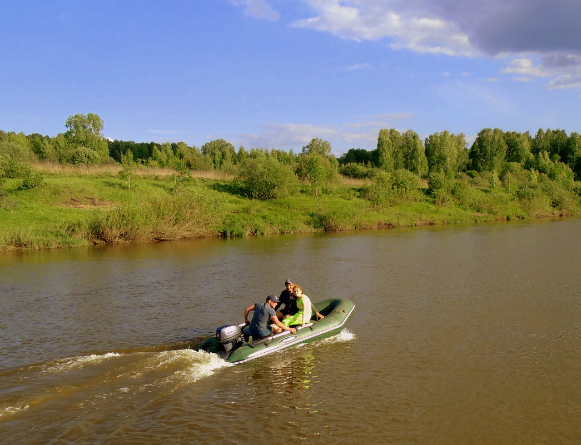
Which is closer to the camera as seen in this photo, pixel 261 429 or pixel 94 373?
pixel 261 429

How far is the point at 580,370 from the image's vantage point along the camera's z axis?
8.09 meters

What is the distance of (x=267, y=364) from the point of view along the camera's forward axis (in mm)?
8578

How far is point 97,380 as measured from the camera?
7.61 meters

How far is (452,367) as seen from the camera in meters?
8.40

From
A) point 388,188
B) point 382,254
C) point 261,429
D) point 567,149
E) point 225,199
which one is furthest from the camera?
point 567,149

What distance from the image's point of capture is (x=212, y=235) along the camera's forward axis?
98.1ft

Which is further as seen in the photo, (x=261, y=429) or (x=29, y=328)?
(x=29, y=328)

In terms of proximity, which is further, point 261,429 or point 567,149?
point 567,149

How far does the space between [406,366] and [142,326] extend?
608 centimetres

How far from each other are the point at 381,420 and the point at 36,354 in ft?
21.9

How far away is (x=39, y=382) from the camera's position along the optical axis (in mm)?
7605

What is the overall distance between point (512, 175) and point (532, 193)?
12.0m

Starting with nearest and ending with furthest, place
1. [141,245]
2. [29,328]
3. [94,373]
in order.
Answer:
1. [94,373]
2. [29,328]
3. [141,245]

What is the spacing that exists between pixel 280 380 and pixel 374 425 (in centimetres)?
199

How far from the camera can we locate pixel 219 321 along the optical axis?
1113 cm

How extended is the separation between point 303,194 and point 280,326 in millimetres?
31346

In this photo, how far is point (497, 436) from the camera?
6098 millimetres

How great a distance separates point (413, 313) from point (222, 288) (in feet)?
20.2

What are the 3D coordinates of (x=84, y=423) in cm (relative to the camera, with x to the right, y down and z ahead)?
(-282, 275, 635)

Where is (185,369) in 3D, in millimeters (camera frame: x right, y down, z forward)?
(-1822, 2545, 8062)

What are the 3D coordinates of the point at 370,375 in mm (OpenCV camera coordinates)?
(1383, 2659, 8086)

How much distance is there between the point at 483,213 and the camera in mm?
42219
